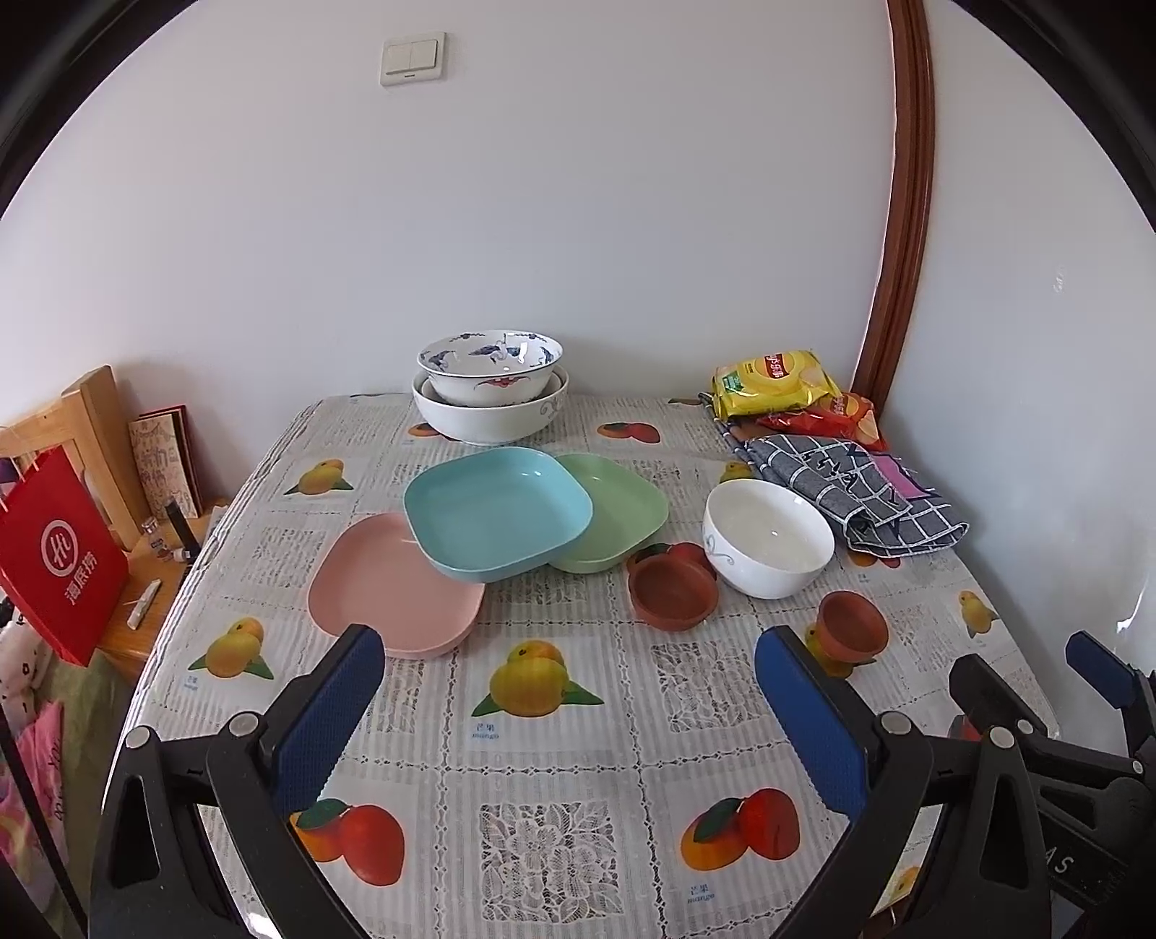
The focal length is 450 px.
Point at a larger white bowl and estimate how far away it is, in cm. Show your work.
Position in the image: (475, 425)
Endpoints: (419, 410), (561, 405)
Size in the image = sqrt((561 - 419)**2 + (410 - 405)**2) = 142 px
Real size ~ 16.5 cm
Distance from the camera = focal length * real size / size in the image = 450 * 16.5 / 142 = 52.3 cm
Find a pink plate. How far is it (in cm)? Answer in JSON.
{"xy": [375, 578], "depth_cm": 34.4}
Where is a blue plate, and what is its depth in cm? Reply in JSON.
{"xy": [495, 513], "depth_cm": 38.4}
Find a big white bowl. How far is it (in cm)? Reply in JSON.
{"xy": [768, 542], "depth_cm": 38.9}
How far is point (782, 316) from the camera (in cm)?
63.5
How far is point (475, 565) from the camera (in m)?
0.339
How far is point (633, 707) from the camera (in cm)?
28.2
